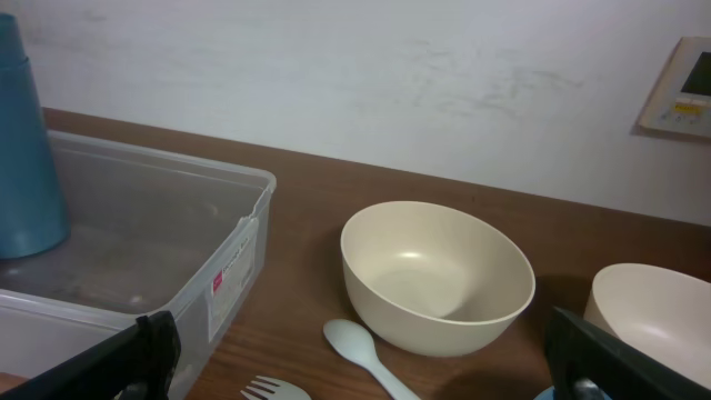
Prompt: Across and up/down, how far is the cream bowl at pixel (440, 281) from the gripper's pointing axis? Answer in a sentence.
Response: To line the gripper up with the cream bowl at pixel (440, 281) in its own frame, it should move 9.0 centimeters to the right and 16.4 centimeters down.

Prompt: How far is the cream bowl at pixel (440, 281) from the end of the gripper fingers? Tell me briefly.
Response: Around 30.1 centimeters to the cream bowl at pixel (440, 281).

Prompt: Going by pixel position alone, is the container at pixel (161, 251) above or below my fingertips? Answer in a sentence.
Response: In the camera image, the container at pixel (161, 251) is above the fingertips.

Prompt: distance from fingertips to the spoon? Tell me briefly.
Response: Looks like 21.3 centimeters.

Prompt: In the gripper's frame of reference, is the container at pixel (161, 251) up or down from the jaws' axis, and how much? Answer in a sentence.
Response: For the arm to point straight at the container at pixel (161, 251), its up/down shift in the gripper's frame is 12.9 centimeters down.

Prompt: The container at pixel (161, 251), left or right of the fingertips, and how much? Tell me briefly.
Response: Estimate: 19.5 centimeters to the left.

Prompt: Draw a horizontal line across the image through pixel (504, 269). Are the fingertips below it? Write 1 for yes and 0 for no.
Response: 1.

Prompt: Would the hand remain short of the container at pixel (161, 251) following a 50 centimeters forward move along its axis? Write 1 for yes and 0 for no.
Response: 0

